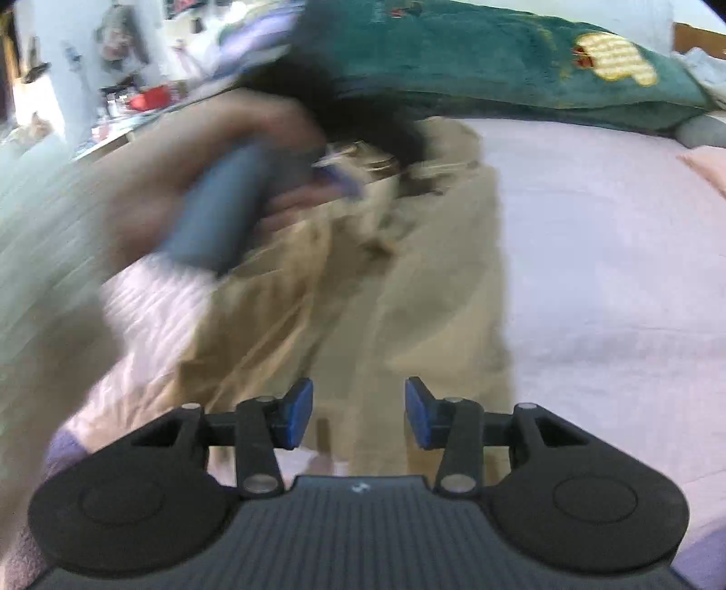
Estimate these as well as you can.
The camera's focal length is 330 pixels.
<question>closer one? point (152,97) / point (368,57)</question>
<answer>Point (368,57)</answer>
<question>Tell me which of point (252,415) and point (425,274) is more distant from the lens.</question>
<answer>Point (425,274)</answer>
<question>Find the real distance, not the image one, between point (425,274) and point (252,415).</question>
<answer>19.3cm</answer>
